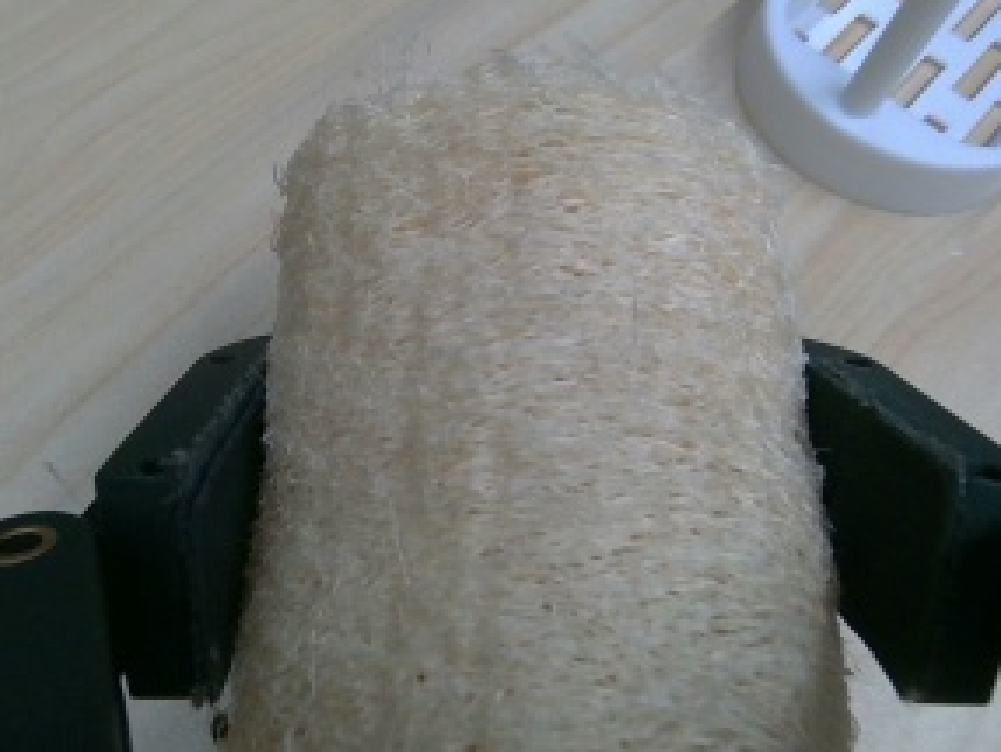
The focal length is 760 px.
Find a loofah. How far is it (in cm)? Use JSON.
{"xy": [533, 428], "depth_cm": 5.4}
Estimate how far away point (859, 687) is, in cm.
10.1
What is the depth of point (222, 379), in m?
0.083
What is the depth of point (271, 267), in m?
0.149
